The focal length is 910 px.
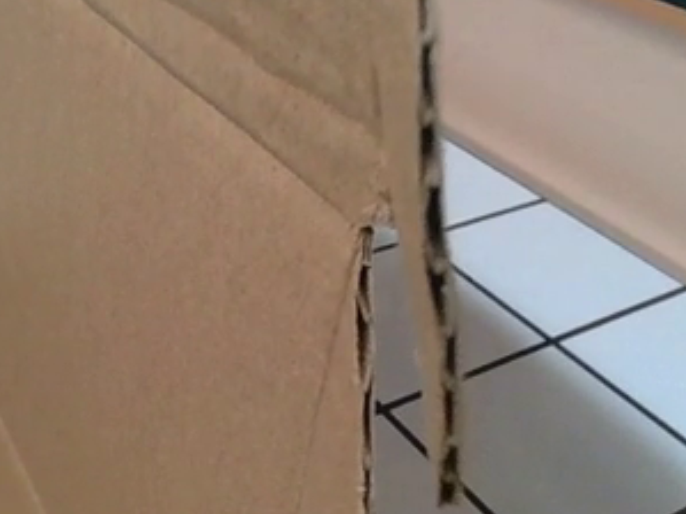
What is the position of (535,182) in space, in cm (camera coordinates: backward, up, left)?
(-57.8, 4.4, -11.5)

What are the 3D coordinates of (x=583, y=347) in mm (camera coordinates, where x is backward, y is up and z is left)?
(-435, -43, -110)

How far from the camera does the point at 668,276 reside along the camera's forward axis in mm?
497

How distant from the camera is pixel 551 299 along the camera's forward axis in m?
0.468

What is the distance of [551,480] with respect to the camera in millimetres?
360

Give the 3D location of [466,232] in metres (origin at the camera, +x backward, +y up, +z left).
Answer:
(-0.514, 0.012, -0.066)

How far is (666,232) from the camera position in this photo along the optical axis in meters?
0.534

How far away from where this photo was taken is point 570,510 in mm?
348

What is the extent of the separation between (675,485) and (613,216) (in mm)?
219

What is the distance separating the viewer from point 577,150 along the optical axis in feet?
1.885

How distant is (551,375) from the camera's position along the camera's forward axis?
41.6 cm

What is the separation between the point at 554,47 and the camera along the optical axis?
1.890 ft

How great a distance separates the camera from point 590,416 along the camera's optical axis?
395mm
